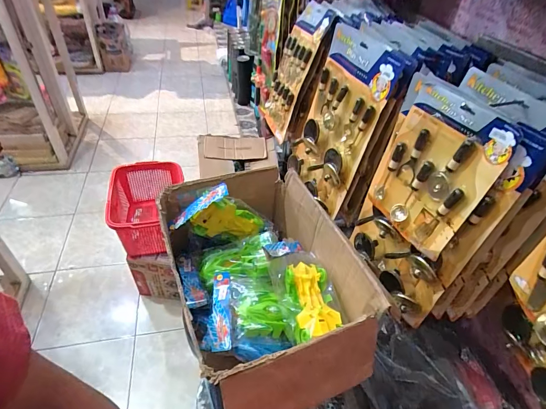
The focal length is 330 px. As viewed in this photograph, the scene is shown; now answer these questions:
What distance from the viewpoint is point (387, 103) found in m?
0.738

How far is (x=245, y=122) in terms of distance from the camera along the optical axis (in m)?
2.534

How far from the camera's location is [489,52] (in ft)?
2.369

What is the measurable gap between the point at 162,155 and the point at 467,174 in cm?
217.8

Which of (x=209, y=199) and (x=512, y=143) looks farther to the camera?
(x=209, y=199)

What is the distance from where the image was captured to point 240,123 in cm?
255.6

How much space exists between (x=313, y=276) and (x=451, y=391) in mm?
425

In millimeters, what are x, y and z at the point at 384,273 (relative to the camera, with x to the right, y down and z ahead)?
(262, 164, 785)

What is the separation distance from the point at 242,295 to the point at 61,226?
5.026 feet

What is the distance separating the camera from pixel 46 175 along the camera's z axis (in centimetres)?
210.8

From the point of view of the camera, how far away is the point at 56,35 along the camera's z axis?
2.258 m

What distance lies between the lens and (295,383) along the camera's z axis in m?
0.504

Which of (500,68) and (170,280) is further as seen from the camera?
(170,280)

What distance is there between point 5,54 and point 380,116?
196.8cm

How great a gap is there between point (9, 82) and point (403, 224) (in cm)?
214.5

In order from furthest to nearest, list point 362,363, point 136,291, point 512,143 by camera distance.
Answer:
1. point 136,291
2. point 362,363
3. point 512,143

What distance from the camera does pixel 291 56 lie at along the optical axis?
3.595 feet

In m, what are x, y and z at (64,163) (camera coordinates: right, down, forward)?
(-1.278, -0.252, 2.039)

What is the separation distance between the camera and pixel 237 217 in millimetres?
776

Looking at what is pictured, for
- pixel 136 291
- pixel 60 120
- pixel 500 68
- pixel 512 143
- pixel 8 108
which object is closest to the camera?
pixel 512 143

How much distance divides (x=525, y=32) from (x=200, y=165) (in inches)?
44.18

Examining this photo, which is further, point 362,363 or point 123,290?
point 123,290

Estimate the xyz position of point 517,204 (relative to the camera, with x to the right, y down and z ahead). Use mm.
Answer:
(396, 0, 539)
